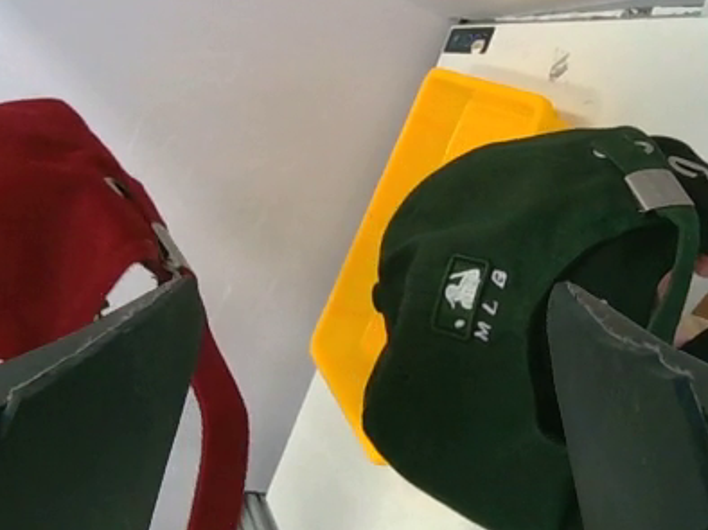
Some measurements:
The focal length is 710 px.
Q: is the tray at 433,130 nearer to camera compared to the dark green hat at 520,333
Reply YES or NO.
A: NO
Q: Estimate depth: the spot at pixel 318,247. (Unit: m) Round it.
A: It's 0.99m away.
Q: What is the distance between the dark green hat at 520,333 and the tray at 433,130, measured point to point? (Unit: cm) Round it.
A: Close to 59cm.
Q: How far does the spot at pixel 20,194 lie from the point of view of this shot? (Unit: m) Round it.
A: Estimated at 0.21m.
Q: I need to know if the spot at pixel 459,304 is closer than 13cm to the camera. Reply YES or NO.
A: NO
